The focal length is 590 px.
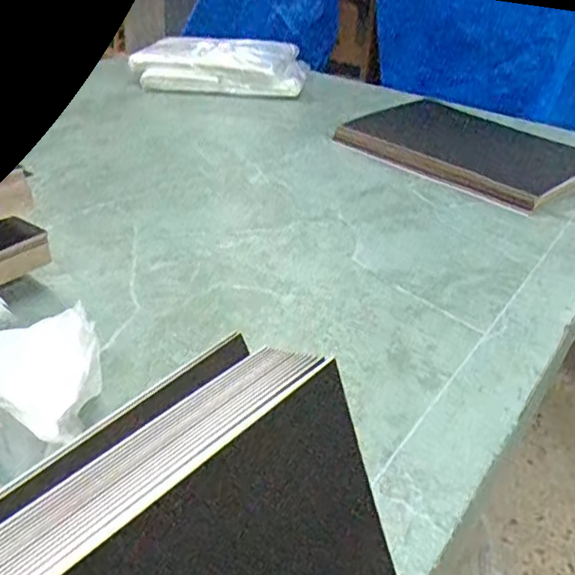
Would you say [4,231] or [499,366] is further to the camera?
[4,231]

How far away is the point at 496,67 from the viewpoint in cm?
145.1

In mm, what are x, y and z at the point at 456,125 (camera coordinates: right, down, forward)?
(352, -338, 1237)

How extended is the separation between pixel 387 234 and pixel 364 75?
154.9 centimetres

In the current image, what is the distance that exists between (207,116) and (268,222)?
0.534 m

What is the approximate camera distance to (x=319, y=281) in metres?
0.661

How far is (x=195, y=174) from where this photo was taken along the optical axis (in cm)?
91.0

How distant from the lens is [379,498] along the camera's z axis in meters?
0.421

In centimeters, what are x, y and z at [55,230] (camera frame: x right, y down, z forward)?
(-28.9, -7.0, 73.8)

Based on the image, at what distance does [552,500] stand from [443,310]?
1.076 m

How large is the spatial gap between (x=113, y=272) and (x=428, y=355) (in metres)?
0.355

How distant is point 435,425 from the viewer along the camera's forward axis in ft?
1.579

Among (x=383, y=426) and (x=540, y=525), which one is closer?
(x=383, y=426)

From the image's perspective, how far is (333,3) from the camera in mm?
1725

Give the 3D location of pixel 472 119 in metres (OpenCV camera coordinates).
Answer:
(0.369, -0.336, 1.187)

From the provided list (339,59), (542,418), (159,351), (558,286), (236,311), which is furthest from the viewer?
(339,59)

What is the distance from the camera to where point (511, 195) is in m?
0.813

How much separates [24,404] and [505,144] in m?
1.037

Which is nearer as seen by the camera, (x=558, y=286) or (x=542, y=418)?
(x=558, y=286)

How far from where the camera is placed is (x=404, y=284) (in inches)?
26.19

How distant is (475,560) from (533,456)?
862 mm

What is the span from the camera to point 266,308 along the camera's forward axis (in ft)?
2.020

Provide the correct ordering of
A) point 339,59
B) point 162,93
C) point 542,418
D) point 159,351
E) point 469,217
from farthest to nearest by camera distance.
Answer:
point 339,59
point 542,418
point 162,93
point 469,217
point 159,351
